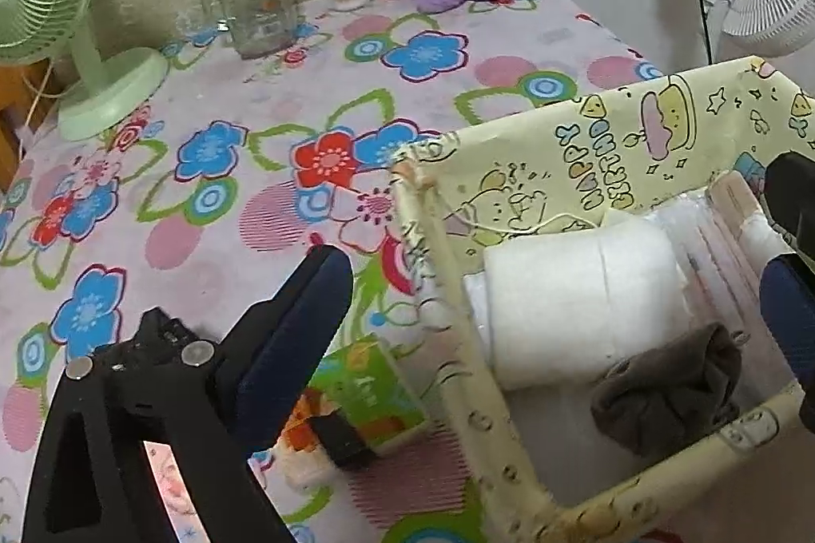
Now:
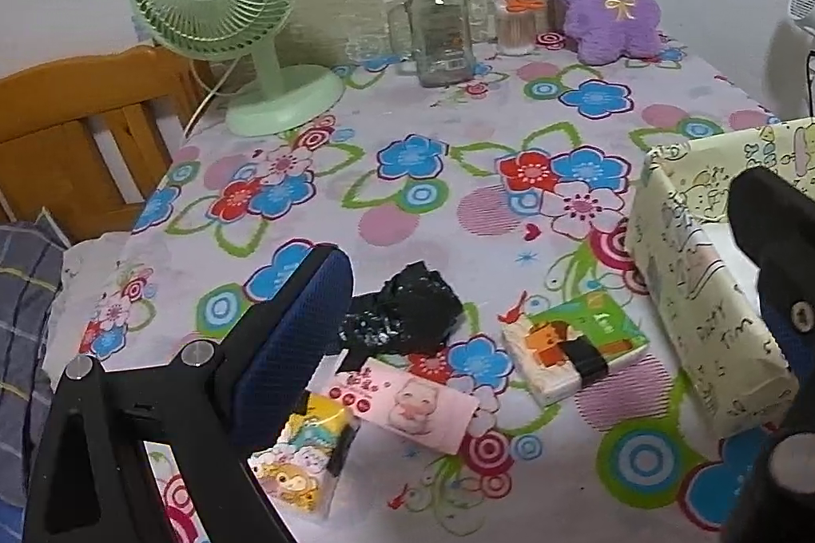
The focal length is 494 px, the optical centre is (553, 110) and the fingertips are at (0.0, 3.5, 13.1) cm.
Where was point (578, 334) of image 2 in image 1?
[333, 408]
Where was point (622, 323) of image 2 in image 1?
[390, 392]
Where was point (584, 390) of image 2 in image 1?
[356, 475]
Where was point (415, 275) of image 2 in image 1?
[152, 325]
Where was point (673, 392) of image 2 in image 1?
[471, 481]
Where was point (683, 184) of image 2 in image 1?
[462, 192]
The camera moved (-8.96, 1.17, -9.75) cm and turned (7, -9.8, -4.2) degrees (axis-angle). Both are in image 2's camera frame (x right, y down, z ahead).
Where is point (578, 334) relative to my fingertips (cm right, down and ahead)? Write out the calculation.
Same point in image 1: (333, 408)
Lens distortion: too large to triangulate
Estimated depth ≈ 26.3 cm
Right of the camera ≈ 1.4 cm
Down from the camera ≈ 12.9 cm
Offset = (right, down, depth) − fingertips = (1.4, 12.9, 26.3) − (0.0, 3.5, 13.1) = (1.4, 9.4, 13.2) cm
Between the fingers? no
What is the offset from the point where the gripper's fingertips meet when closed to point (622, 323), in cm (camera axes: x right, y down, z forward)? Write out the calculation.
Same point in image 1: (390, 392)
Lens distortion: too large to triangulate
Estimated depth ≈ 27.0 cm
Right of the camera ≈ 4.0 cm
Down from the camera ≈ 12.6 cm
Offset = (right, down, depth) − fingertips = (4.0, 12.6, 27.0) − (0.0, 3.5, 13.1) = (4.0, 9.1, 13.9) cm
Between the fingers? no
